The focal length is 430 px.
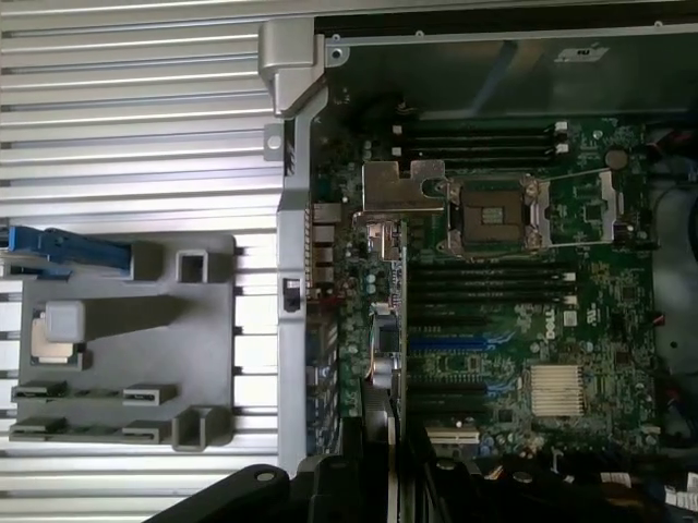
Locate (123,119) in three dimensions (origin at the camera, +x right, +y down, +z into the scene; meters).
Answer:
(-0.232, -0.153, 0.440)

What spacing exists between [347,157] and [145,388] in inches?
11.37

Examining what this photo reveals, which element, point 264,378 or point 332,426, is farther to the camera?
point 264,378

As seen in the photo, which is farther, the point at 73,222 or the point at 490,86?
the point at 73,222

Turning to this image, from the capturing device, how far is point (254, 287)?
0.42 m

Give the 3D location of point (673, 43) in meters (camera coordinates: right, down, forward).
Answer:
(0.204, -0.141, 0.267)

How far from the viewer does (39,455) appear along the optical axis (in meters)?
0.43

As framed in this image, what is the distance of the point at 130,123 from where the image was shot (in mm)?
439

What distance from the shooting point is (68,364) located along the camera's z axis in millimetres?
410

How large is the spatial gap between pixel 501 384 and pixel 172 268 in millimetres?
331

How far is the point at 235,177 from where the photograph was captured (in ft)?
1.40

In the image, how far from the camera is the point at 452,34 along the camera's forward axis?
258 millimetres

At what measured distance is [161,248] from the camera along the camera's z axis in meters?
0.43

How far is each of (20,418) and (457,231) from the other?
0.46 m

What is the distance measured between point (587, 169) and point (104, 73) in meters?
0.49

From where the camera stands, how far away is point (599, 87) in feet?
1.11

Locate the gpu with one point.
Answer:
[389, 328]

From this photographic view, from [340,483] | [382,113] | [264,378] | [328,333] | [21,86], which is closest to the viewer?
[340,483]
